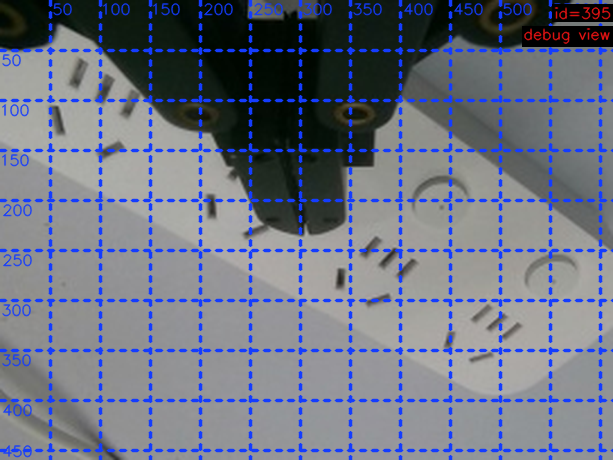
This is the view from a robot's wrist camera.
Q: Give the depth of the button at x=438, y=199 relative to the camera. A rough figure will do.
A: approximately 12cm
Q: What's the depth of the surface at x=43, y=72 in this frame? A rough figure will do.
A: approximately 12cm
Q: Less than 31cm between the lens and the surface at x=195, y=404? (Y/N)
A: Y
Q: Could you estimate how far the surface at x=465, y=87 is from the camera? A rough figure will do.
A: approximately 14cm
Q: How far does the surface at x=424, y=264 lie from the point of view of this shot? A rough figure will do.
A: approximately 14cm
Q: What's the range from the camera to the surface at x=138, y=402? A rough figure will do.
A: approximately 24cm
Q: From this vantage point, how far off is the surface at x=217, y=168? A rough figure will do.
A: approximately 13cm
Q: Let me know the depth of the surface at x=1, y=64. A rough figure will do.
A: approximately 12cm
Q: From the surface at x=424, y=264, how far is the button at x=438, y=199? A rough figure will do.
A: approximately 2cm
